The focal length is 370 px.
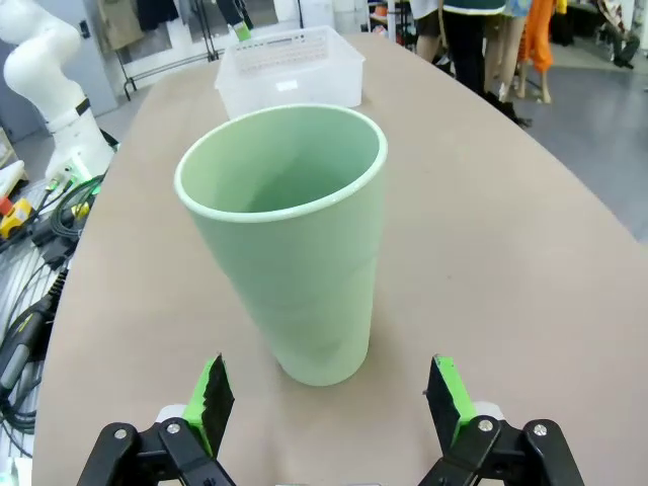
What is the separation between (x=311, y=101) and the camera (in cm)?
48.9

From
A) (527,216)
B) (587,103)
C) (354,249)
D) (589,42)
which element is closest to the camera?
(354,249)

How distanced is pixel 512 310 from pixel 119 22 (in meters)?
4.063

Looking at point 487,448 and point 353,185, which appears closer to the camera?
point 487,448

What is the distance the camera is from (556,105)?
2.250m

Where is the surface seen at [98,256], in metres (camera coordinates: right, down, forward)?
(-0.251, 0.000, 0.354)

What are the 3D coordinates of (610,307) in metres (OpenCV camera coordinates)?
(0.238, 0.042, 0.241)

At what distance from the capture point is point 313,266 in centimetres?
13.5

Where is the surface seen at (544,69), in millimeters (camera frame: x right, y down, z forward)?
(1578, -1356, 2090)

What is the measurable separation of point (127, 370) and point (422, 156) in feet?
1.225

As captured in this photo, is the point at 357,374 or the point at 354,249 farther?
the point at 357,374

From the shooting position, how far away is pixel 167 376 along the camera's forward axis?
0.251 metres

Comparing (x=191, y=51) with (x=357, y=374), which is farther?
(x=191, y=51)

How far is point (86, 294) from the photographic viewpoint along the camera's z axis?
31.7cm

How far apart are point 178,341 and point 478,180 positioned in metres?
0.332

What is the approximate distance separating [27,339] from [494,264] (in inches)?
23.92

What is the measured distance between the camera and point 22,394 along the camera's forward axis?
0.391 meters

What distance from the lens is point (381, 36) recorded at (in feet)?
2.632

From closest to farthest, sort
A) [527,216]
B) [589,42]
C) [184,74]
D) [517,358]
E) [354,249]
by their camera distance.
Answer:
[354,249]
[517,358]
[527,216]
[184,74]
[589,42]

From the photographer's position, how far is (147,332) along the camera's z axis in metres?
0.280

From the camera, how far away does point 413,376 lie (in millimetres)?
234

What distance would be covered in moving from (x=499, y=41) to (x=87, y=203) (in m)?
2.216

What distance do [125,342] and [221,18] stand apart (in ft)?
12.996
